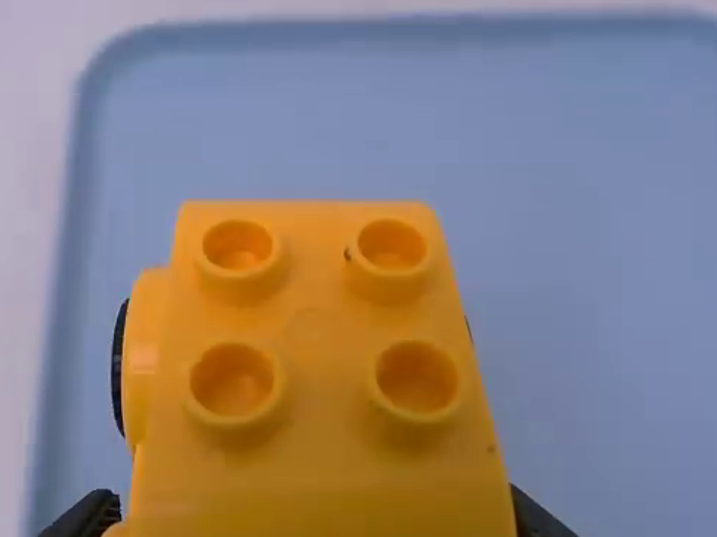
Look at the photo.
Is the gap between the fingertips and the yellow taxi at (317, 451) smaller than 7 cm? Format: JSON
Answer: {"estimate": true}
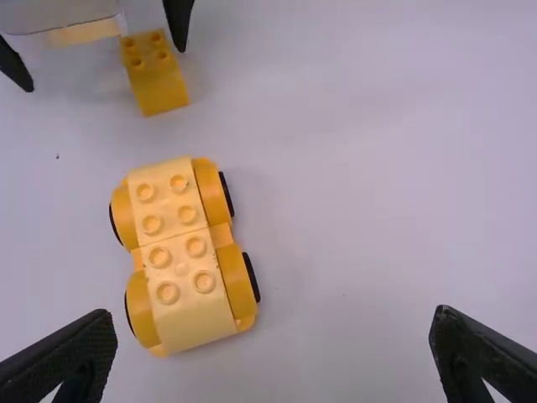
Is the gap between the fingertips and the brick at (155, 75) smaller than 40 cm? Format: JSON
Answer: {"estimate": true}
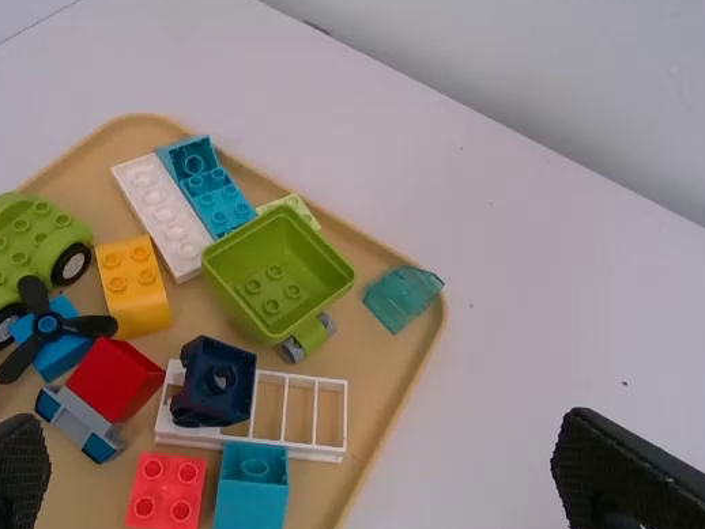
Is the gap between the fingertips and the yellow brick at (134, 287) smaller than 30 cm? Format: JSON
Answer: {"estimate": true}
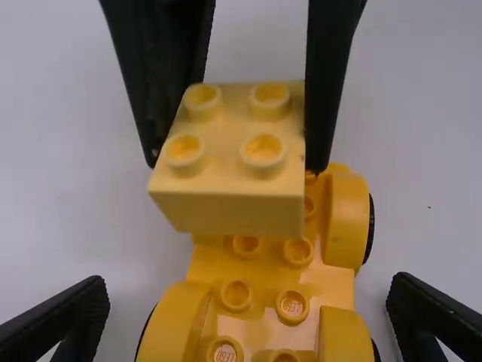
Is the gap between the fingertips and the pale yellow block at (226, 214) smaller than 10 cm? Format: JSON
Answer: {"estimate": true}
